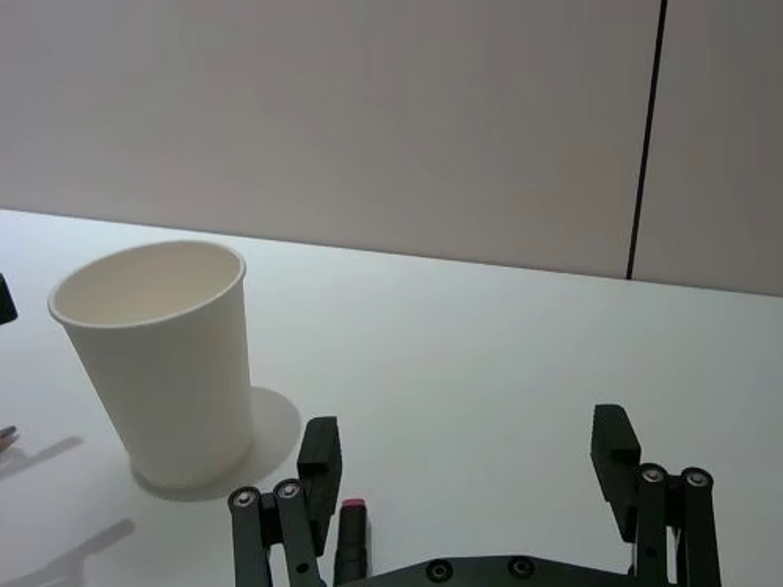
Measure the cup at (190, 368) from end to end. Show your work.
Physical size: about 13.1 cm
Opposite edges: (127, 248), (240, 463)
Size in the image = sqrt((240 - 127)^2 + (463 - 248)^2) = 243 px
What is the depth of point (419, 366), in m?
0.417
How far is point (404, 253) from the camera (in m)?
0.561
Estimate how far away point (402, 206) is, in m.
0.540
